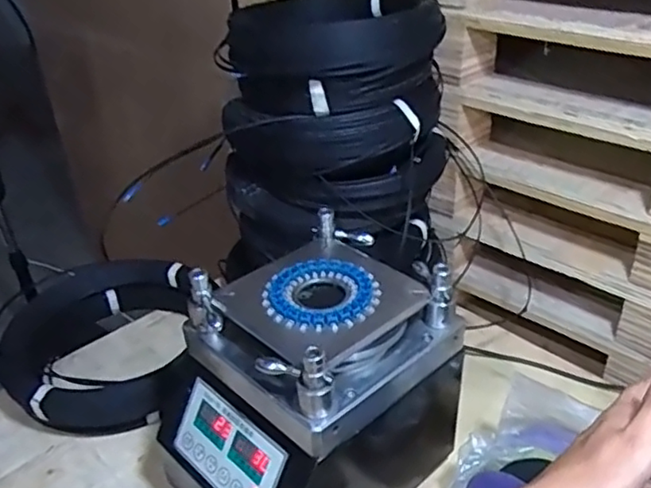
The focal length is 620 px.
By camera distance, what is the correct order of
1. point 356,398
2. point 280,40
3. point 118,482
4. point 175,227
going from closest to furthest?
point 356,398, point 118,482, point 280,40, point 175,227

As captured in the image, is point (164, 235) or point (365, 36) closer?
point (365, 36)

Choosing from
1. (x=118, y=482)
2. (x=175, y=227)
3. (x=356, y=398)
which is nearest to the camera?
(x=356, y=398)

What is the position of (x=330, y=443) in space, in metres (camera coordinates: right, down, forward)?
(0.004, 0.181, 0.551)

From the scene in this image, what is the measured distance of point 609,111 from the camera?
2.991 ft

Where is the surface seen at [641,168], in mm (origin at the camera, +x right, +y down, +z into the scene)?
(446, -106, 862)

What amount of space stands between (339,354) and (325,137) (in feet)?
1.31

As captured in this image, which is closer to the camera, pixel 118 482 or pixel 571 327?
pixel 118 482

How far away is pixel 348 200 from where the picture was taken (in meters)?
0.90

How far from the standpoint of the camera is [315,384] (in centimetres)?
53.4

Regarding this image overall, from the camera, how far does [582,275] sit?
95.6cm

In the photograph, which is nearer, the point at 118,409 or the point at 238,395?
the point at 238,395

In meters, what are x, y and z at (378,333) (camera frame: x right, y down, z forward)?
(0.052, 0.087, 0.596)

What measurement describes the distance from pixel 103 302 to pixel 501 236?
68.6 cm

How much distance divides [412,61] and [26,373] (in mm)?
690

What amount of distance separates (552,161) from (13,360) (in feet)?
2.90

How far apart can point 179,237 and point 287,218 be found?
71.2cm

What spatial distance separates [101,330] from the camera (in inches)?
41.06

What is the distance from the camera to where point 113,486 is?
77.9 centimetres

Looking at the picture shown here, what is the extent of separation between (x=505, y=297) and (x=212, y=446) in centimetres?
68.1

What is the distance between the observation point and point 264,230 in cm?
96.6

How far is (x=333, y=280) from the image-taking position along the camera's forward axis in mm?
665

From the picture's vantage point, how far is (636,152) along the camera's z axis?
860mm
